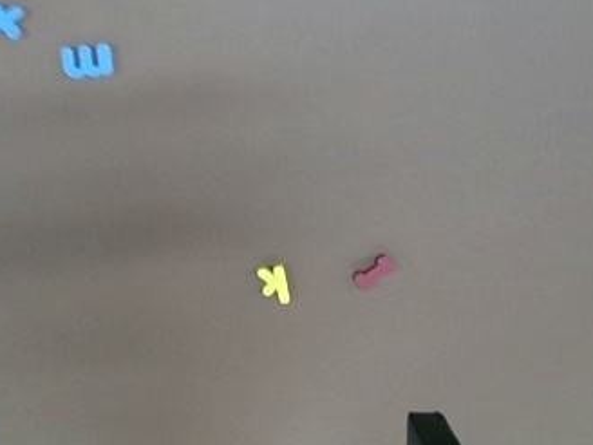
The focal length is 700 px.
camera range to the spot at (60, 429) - 0.625 m
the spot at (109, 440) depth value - 0.630 m
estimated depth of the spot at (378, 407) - 0.629 m
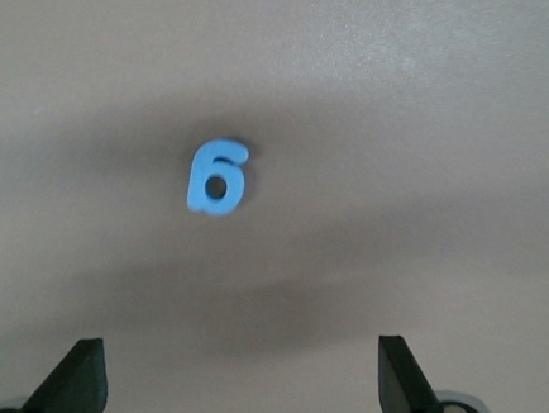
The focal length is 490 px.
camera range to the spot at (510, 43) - 0.198 m
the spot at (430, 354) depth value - 0.230 m
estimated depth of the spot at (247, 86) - 0.207 m
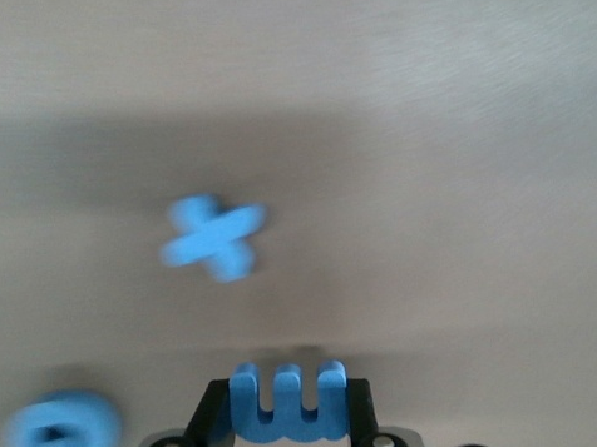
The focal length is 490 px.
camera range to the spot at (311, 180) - 0.156 m
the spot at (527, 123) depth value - 0.149 m
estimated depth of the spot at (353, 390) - 0.145 m
